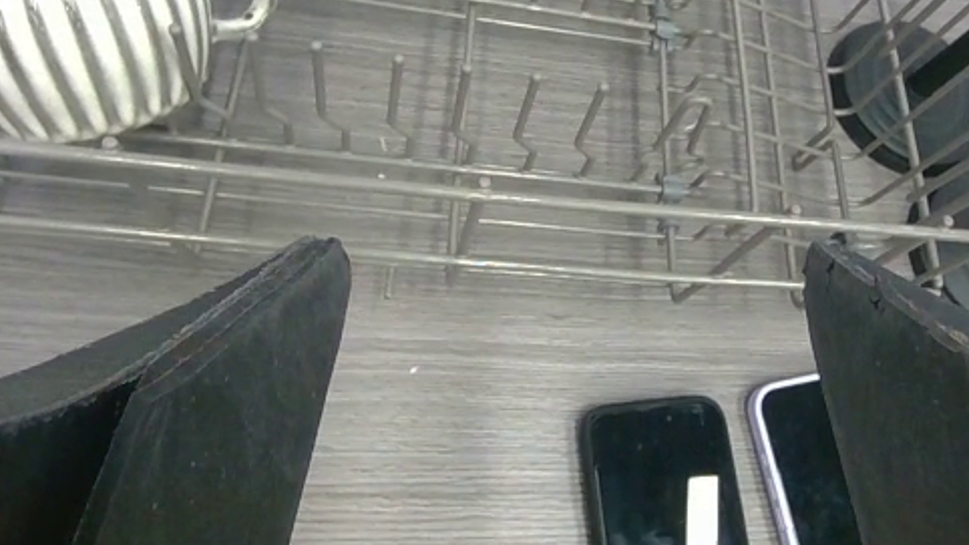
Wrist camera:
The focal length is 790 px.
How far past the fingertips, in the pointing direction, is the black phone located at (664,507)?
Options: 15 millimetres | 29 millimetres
29 millimetres
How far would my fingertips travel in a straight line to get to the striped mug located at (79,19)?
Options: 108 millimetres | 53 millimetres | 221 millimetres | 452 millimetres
221 millimetres
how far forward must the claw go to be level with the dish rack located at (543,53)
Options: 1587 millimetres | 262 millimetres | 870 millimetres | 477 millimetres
262 millimetres
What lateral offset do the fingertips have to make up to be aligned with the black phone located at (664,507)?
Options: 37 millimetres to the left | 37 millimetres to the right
37 millimetres to the right
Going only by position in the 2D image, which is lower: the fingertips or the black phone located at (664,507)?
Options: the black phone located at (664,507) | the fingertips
the black phone located at (664,507)
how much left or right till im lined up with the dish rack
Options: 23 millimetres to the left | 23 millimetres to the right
23 millimetres to the left
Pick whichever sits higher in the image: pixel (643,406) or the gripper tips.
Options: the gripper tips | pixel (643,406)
the gripper tips
